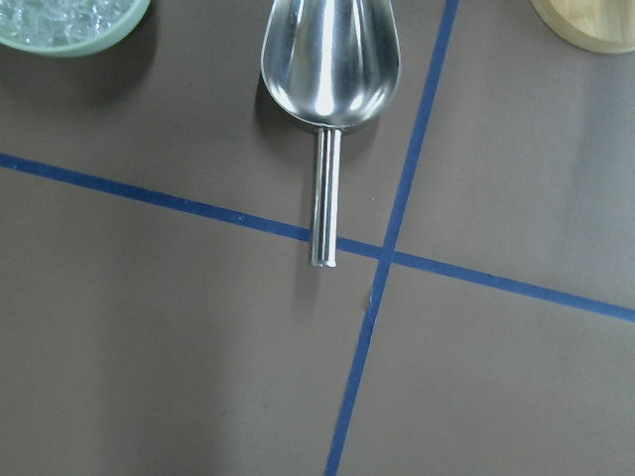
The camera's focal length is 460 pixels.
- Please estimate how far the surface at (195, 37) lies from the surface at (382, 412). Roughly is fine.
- Approximately 324 millimeters.
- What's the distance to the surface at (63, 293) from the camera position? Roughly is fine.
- Approximately 342 millimeters.
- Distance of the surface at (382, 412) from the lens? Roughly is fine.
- Approximately 364 millimeters.
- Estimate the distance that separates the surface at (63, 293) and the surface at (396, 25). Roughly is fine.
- Approximately 326 millimeters.
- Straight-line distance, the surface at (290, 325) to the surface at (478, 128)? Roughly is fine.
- Approximately 217 millimeters.
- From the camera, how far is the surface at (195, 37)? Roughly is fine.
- Approximately 347 millimeters.
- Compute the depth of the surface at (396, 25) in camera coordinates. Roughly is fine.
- Approximately 360 millimeters.
